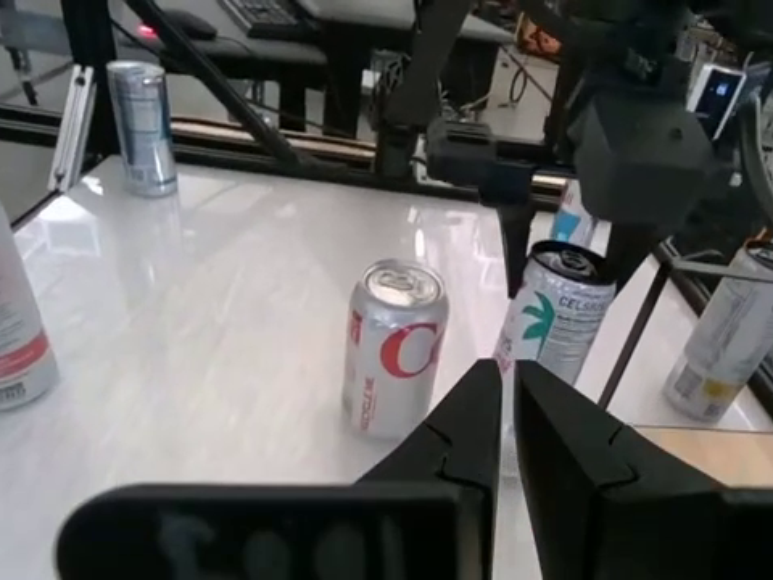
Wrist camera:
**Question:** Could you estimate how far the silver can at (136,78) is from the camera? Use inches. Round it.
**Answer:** 21 in

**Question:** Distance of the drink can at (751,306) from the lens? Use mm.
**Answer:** 396 mm

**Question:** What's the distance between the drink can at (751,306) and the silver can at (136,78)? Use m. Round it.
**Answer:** 0.62 m

